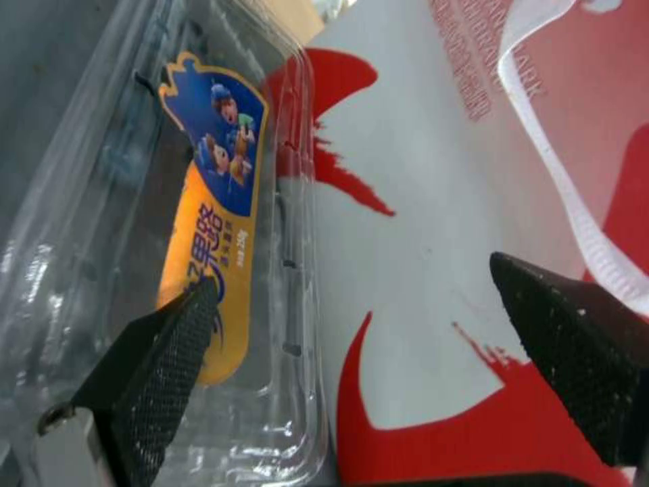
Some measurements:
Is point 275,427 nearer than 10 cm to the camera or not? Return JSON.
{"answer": false}

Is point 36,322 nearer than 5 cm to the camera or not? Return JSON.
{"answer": false}

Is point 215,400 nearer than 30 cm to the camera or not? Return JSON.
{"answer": true}

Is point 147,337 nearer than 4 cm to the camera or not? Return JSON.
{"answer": false}

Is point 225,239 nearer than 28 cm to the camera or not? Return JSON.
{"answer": true}

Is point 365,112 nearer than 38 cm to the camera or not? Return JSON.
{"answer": true}

